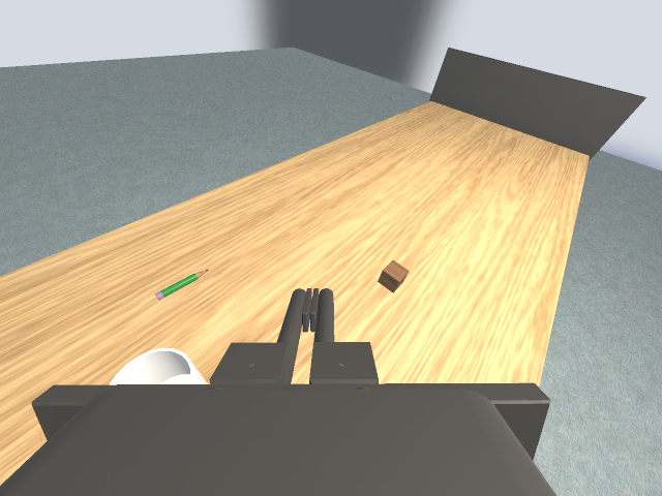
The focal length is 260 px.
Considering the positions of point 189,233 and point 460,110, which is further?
point 460,110

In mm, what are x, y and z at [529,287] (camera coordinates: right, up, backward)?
(401, -81, -523)

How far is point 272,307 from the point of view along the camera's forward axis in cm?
42.6

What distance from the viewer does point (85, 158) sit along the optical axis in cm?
177.7

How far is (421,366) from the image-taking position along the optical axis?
0.388 metres

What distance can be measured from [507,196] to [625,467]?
106.3 cm

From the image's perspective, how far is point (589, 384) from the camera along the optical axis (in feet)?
3.590

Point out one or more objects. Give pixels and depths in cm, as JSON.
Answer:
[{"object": "marker", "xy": [179, 284], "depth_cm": 42.2}, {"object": "cube", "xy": [393, 276], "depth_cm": 45.5}]

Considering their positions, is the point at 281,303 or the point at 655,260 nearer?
the point at 281,303

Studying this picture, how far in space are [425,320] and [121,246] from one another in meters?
0.563

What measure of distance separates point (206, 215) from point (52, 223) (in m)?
1.433

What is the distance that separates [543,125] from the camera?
3.649ft

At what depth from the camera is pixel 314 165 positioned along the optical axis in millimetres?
754

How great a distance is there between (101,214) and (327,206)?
1.506 m

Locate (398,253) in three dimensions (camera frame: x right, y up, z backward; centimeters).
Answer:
(14.3, -1.2, -54.6)

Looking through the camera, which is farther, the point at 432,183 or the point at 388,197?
the point at 432,183

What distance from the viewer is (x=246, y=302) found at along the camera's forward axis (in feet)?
1.400

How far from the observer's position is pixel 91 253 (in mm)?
456
